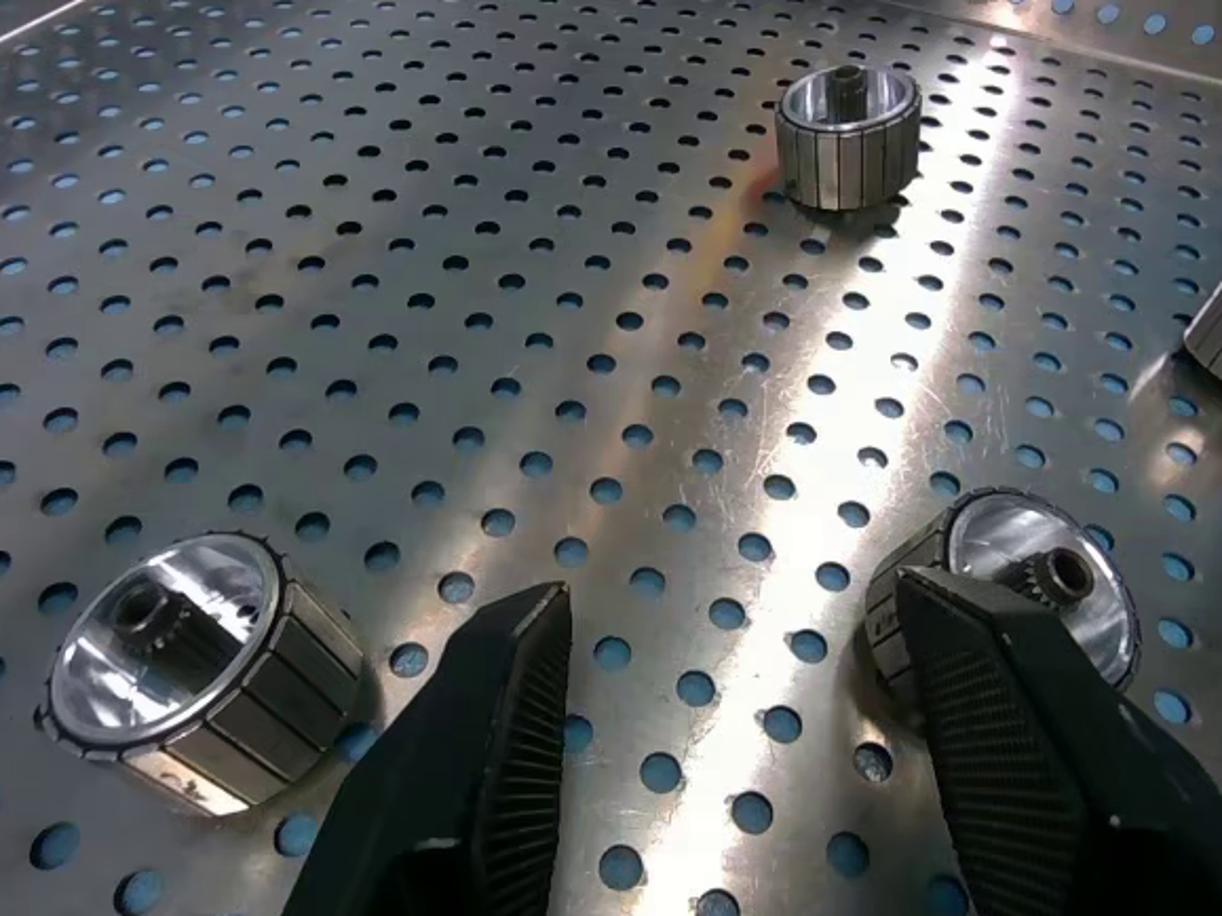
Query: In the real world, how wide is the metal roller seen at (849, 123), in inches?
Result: Roughly 1.4 inches
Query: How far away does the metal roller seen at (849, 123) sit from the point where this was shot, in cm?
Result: Roughly 20.3 centimetres
